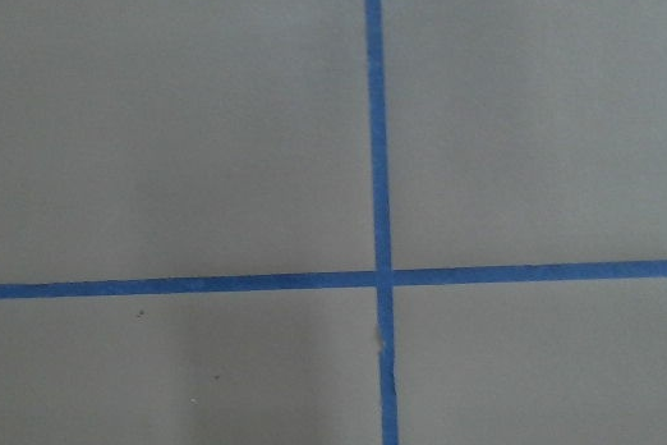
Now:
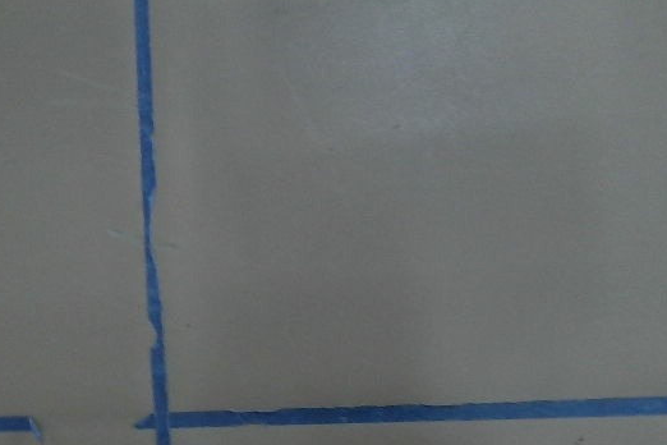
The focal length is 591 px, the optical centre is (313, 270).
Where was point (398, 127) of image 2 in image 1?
[10, 42]
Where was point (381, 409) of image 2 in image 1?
out of view
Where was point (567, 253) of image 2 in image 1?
[142, 156]
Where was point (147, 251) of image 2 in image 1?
out of view
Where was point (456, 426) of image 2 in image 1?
[52, 303]
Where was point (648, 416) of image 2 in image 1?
[199, 295]
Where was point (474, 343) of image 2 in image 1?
[67, 232]
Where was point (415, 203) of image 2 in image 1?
[23, 110]
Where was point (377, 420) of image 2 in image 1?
out of view
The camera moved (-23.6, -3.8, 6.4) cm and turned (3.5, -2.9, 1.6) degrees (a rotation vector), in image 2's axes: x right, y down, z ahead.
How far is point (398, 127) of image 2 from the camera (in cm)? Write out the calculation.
Same point in image 1: (10, 42)
Lens distortion: small
Corrected for the turn = (10, 42) rotated by (-3.5, 2.9, -1.6) degrees = (47, 95)
Disparity in x = 47 − 398 = -351 px
Pixels from centre = 47 − 313 = -266 px
Depth = (focal length × move right − pixels from centre × move ahead) ÷ disparity = (591 × (-23.6) − (-266) × 6.4) ÷ (-351) = (-13947.6 − (-1702.4)) ÷ (-351) = -12245.2 ÷ (-351) = 34.9 cm
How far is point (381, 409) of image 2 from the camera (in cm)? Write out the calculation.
Same point in image 1: out of view, so can't triangulate
Estimated depth ≈ 34.6 cm
